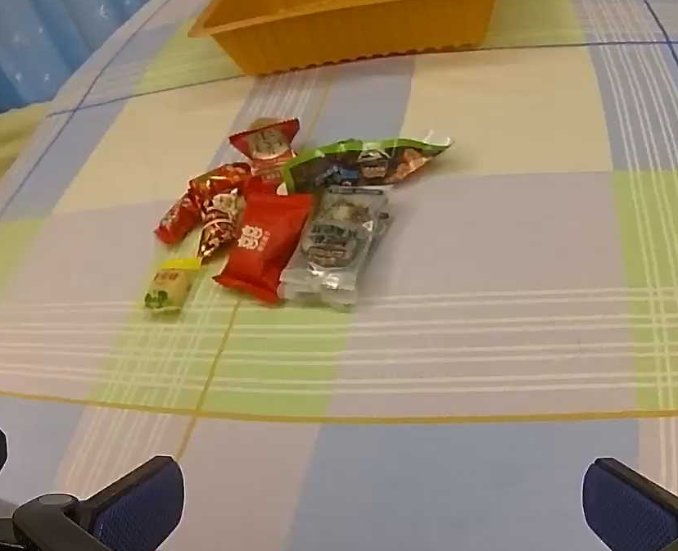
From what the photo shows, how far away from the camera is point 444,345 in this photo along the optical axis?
30.3 centimetres

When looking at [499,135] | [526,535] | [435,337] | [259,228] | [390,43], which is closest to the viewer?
[526,535]

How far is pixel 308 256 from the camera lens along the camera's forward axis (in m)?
0.34

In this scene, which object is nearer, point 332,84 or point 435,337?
point 435,337

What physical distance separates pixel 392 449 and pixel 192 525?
0.339 ft

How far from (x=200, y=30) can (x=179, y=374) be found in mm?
306

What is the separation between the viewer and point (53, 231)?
1.546 feet

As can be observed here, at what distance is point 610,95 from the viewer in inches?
16.23

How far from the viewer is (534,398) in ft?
0.89

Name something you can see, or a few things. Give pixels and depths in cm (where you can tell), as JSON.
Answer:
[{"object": "red packet", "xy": [264, 246], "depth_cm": 35.1}, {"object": "small yellow-green candy", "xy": [169, 285], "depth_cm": 36.9}, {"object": "clear grey packet", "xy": [339, 246]}, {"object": "green packet", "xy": [365, 161], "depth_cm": 37.9}]

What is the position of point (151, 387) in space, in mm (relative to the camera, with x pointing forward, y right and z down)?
(334, -107, 62)

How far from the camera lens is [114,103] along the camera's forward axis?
0.60m

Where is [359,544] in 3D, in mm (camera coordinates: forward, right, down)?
(246, 8, 115)

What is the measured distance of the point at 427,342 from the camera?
308 millimetres

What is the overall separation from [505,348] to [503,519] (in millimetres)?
88

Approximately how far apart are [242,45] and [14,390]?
0.34 m

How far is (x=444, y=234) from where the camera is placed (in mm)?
356

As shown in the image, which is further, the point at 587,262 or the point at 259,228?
the point at 259,228
